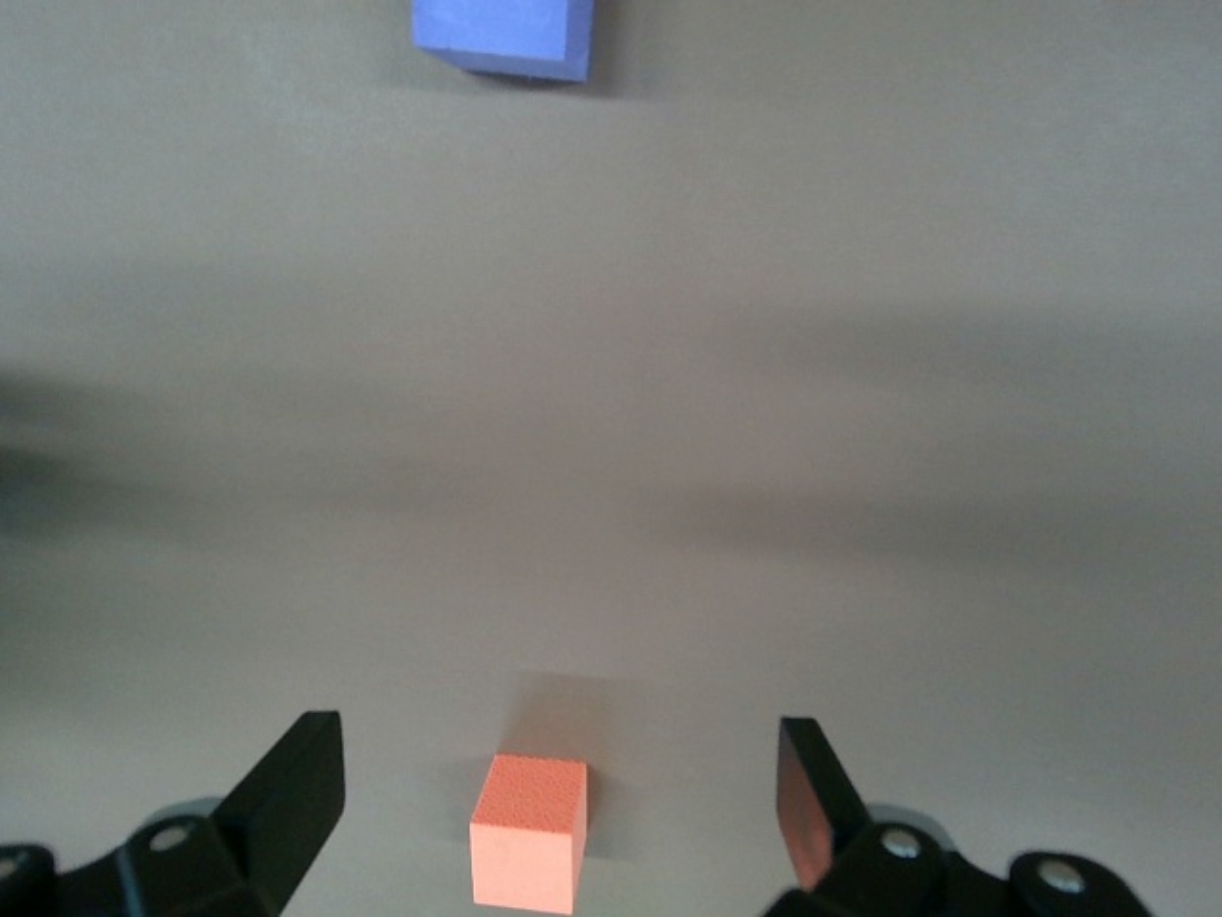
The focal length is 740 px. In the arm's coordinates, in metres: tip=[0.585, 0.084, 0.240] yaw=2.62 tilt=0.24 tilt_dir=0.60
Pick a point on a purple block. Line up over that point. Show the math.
Purple block: at (503, 39)
Where the gripper would land: (637, 427)
Offset right in the image ≈ -0.045 m
Offset up in the image ≈ 0.170 m
Image right, in the arm's axes = (cos(yaw), sin(yaw)) = (cos(2.62), sin(2.62)) = (-0.867, 0.498)
Image up, in the arm's axes = (-sin(yaw), cos(yaw)) = (-0.498, -0.867)
Move = offset right · image right + offset up · image up = -0.045 · (-0.867, 0.498) + 0.170 · (-0.498, -0.867) = (-0.046, -0.170) m
Target = tip + move = (0.585, 0.084) + (-0.046, -0.170) = (0.539, -0.086) m
Length of the move = √((-0.046)² + (-0.170)²) = 0.176 m
Lined up already (within 0.02 m)? 0.176 ≥ 0.02, so no
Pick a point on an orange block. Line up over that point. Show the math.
Orange block: at (531, 858)
Where the gripper would land: (637, 427)
Offset right in the image ≈ -0.059 m
Offset up in the image ≈ -0.246 m
Image right, in the arm's axes = (cos(yaw), sin(yaw)) = (cos(2.62), sin(2.62)) = (-0.867, 0.498)
Image up, in the arm's axes = (-sin(yaw), cos(yaw)) = (-0.498, -0.867)
Move = offset right · image right + offset up · image up = -0.059 · (-0.867, 0.498) + (-0.246) · (-0.498, -0.867) = (0.174, 0.184) m
Target = tip + move = (0.585, 0.084) + (0.174, 0.184) = (0.759, 0.268) m
Length of the move = √(0.174² + 0.184²) = 0.253 m
Lined up already (within 0.02 m)? 0.253 ≥ 0.02, so no
